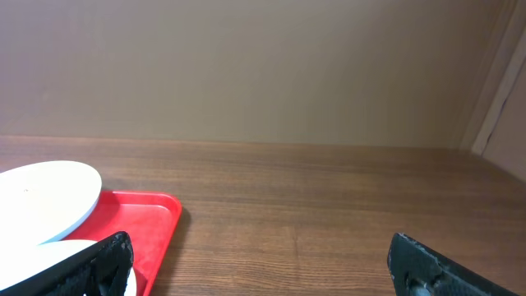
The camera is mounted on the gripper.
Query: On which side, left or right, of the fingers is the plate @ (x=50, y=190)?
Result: Left.
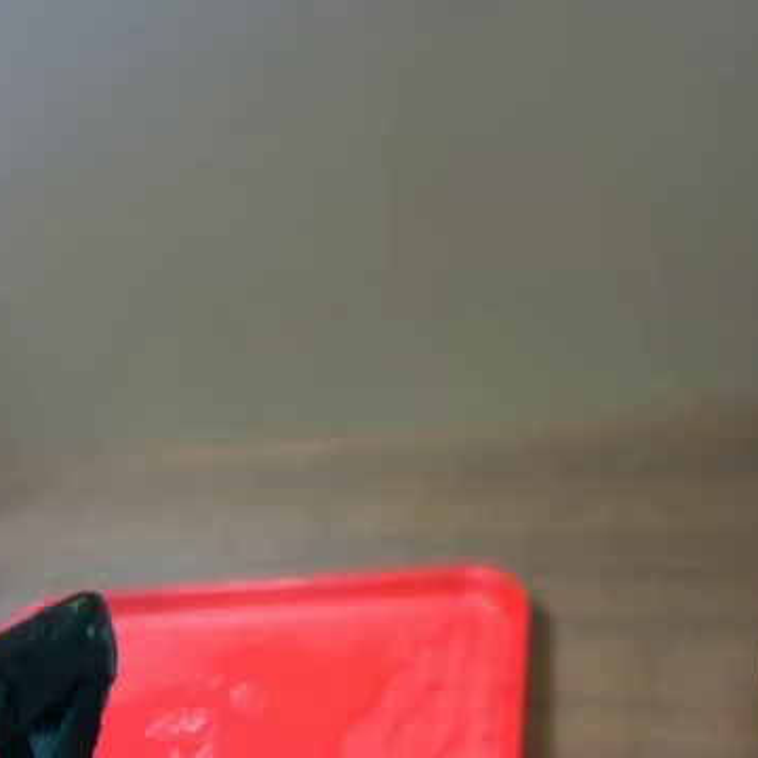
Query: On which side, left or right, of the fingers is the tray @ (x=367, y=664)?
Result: Left.
